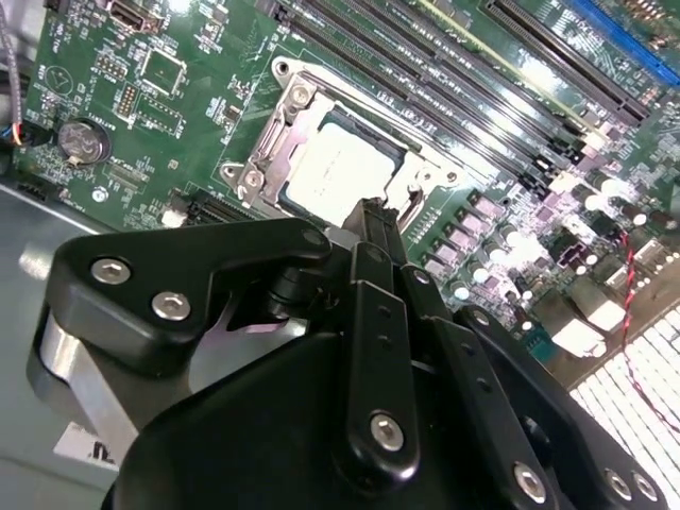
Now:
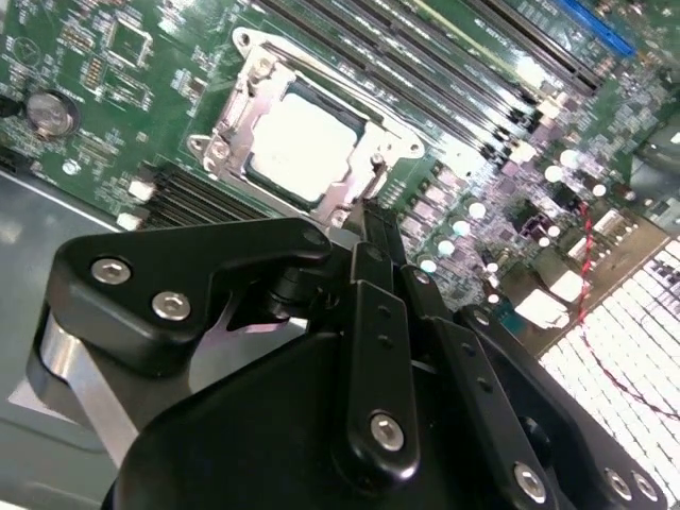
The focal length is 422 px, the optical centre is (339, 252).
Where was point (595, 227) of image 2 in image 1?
[635, 257]
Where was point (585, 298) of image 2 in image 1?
[624, 327]
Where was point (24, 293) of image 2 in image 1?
hidden
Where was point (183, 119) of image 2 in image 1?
[217, 147]
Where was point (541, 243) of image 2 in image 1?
[578, 272]
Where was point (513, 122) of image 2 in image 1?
[555, 152]
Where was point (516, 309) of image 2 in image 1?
[552, 338]
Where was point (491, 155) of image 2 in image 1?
[532, 185]
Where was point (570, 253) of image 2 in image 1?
[607, 281]
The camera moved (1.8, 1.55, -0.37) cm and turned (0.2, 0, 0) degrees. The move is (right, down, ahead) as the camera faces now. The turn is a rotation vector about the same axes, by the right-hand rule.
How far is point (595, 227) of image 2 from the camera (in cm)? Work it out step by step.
In image 1: (635, 257)
Lens distortion: small
Corrected for the turn = (635, 257) rotated by (-0.2, 0, 0) degrees = (635, 258)
Disparity in x = 635 - 595 = 40 px
Pixels from centre = 635 - 339 = 296 px
Depth = (focal length · move right - pixels from centre · move ahead) / disparity = (422 · 1.8 - 296 · (-0.37)) / 40 = (759.6 - (-109.52)) / 40 = 869.12 / 40 = 21.7 cm
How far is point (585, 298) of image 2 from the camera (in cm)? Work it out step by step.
In image 1: (624, 327)
Lens distortion: small
Corrected for the turn = (624, 327) rotated by (-0.2, 0, 0) degrees = (624, 329)
Disparity in x = 624 - 585 = 39 px
Pixels from centre = 624 - 339 = 285 px
Depth = (focal length · move right - pixels from centre · move ahead) / disparity = (422 · 1.8 - 285 · (-0.37)) / 39 = (759.6 - (-105.45)) / 39 = 865.05 / 39 = 22.2 cm
